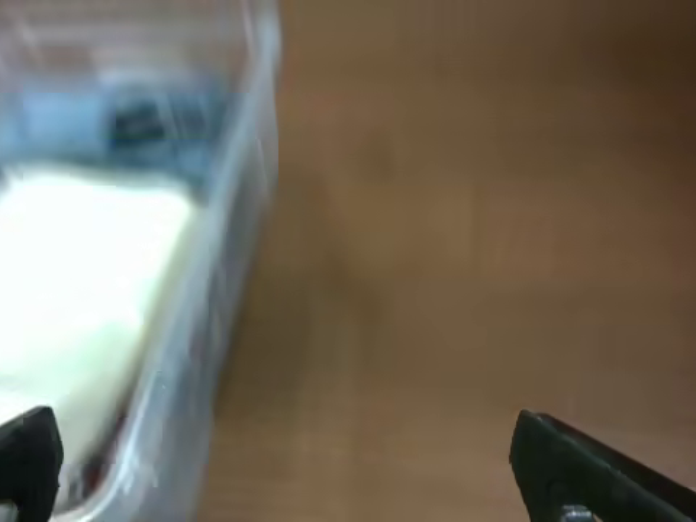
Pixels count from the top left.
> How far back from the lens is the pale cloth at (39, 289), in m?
0.269
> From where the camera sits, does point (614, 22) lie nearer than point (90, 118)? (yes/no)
no
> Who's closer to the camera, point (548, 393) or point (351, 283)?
point (548, 393)
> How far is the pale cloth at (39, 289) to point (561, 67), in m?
0.518
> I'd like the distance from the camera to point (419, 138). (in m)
0.452
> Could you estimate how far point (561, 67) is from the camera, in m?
0.506
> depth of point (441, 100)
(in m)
0.482
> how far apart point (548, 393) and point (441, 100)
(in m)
0.299
